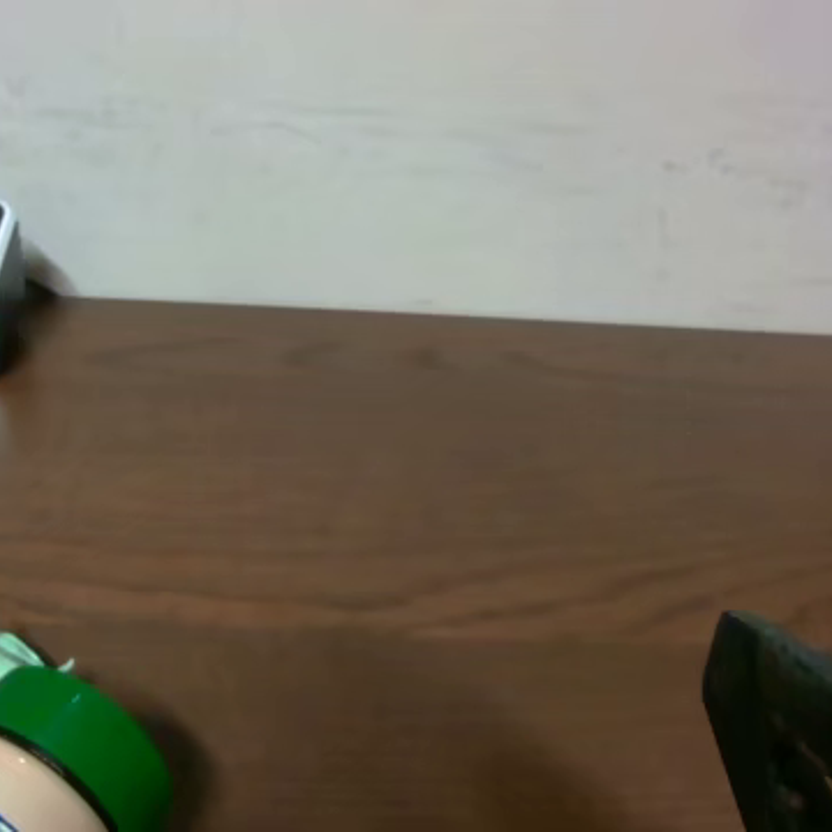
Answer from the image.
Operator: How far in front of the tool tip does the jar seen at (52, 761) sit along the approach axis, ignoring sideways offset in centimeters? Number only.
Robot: 6.8
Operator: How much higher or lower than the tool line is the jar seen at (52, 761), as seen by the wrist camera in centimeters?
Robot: 9.3 down
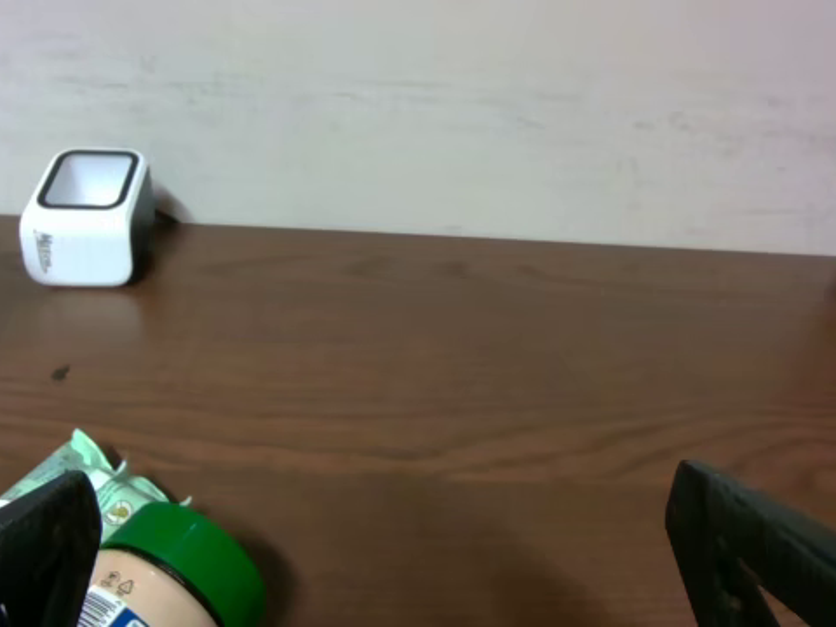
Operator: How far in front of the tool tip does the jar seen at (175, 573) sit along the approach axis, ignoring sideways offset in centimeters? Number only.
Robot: 6.7
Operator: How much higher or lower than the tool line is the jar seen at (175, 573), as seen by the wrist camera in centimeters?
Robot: 9.3 down
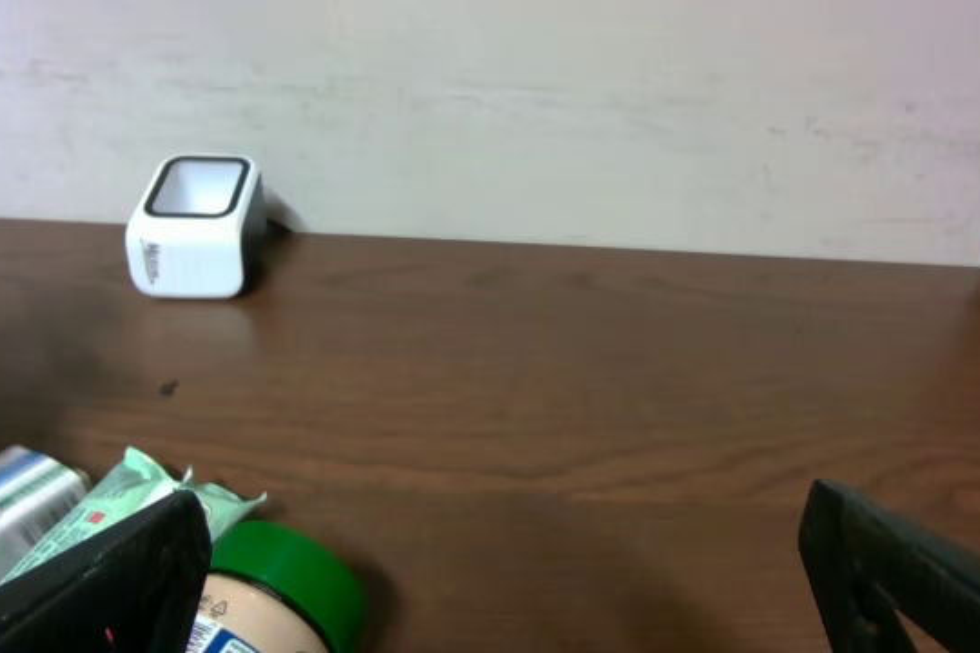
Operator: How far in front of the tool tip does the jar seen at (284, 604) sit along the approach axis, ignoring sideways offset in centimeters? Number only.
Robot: 6.6
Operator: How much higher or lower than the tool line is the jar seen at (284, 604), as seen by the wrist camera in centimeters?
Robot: 9.4 down
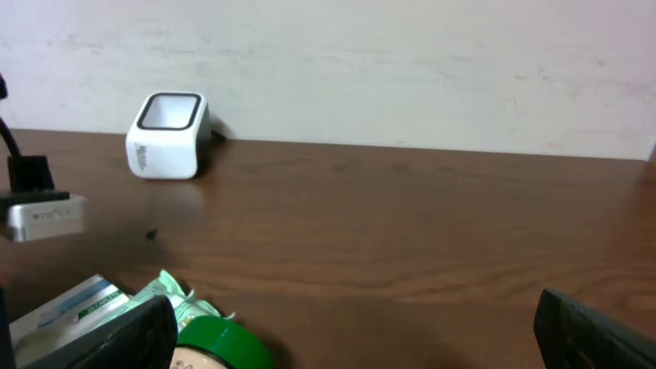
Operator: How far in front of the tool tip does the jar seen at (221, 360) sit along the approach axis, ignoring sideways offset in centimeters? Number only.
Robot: 6.8
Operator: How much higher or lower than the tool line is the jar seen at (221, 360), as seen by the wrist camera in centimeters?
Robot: 9.3 down
